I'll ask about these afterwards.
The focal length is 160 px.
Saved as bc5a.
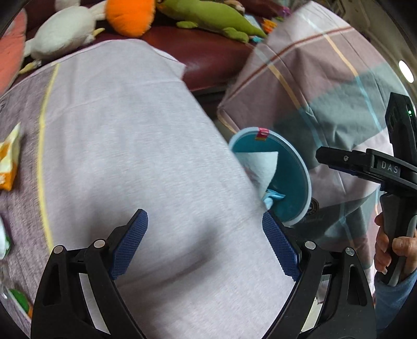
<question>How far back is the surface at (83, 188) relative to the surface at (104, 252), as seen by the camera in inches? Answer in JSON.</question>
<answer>{"estimate_in": 3.1}</answer>
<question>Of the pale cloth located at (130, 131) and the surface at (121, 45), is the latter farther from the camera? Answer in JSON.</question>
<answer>{"estimate": true}</answer>
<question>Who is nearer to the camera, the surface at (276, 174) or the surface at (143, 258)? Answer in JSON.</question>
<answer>{"estimate": "surface at (143, 258)"}</answer>
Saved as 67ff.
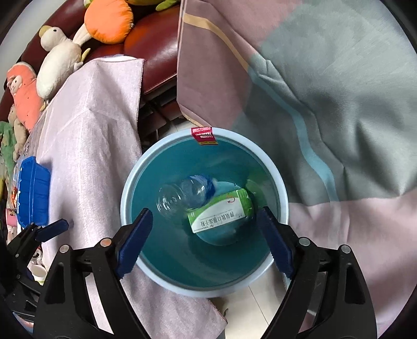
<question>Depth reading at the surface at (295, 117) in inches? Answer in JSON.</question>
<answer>{"estimate_in": 4.6}</answer>
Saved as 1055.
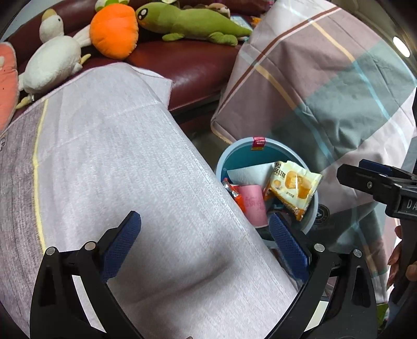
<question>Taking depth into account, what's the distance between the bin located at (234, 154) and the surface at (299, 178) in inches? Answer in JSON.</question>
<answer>{"estimate_in": 5.9}</answer>
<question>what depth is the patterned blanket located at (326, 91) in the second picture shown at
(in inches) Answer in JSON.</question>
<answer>{"estimate_in": 2.9}</answer>
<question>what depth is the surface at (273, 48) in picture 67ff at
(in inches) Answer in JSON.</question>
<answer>{"estimate_in": 3.6}</answer>
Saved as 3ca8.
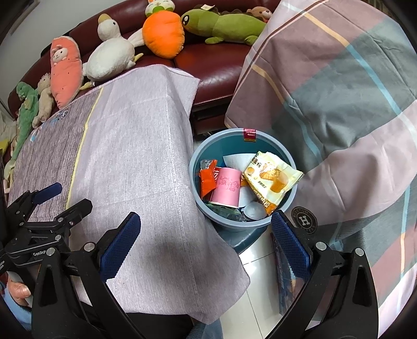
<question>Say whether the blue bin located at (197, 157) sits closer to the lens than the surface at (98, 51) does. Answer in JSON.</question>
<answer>{"estimate": true}</answer>
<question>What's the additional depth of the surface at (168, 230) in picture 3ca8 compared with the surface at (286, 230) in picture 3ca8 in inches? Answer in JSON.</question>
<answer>{"estimate_in": 5.2}</answer>
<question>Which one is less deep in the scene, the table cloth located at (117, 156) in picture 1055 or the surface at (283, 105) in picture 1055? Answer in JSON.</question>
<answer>{"estimate": "table cloth located at (117, 156) in picture 1055"}</answer>
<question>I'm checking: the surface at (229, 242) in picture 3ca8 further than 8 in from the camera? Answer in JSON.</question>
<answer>{"estimate": true}</answer>
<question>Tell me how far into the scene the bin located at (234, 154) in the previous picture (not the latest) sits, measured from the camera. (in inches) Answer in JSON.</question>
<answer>{"estimate_in": 13.0}</answer>
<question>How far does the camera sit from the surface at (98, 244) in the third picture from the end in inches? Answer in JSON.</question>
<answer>{"estimate_in": 2.6}</answer>
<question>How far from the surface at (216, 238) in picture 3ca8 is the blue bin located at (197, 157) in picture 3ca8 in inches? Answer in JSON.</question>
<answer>{"estimate_in": 7.0}</answer>
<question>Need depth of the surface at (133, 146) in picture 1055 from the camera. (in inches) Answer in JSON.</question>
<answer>{"estimate_in": 7.9}</answer>
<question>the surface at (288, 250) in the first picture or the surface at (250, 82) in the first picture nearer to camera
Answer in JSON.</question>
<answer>{"estimate": "surface at (288, 250) in the first picture"}</answer>
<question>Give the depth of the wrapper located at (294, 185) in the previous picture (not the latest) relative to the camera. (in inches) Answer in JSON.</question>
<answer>{"estimate_in": 11.4}</answer>
